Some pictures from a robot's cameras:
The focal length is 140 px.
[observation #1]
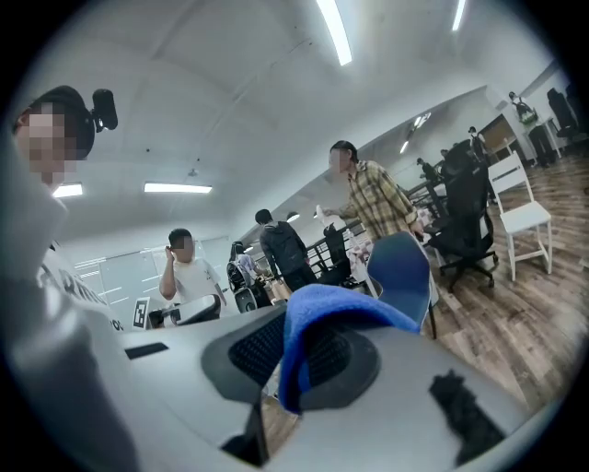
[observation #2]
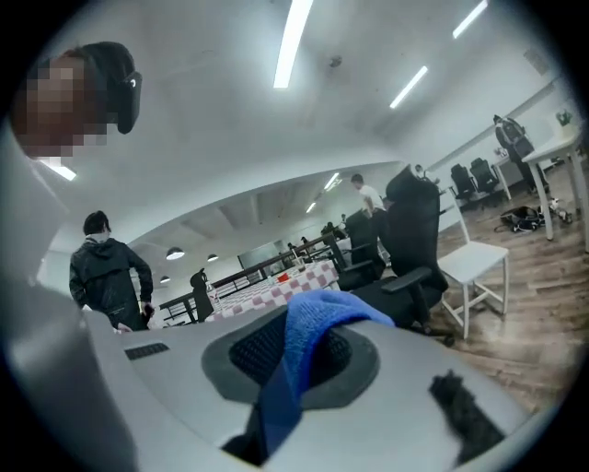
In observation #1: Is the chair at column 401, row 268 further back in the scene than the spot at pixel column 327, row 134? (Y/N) N
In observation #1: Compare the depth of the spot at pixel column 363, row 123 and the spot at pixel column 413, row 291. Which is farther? the spot at pixel column 363, row 123
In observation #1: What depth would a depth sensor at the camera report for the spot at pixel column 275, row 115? 2.44 m
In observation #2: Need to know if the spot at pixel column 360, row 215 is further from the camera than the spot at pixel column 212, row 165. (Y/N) N
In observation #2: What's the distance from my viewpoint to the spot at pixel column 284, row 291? 0.93 m
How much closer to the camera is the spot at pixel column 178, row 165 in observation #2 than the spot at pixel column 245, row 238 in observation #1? 1.98 m
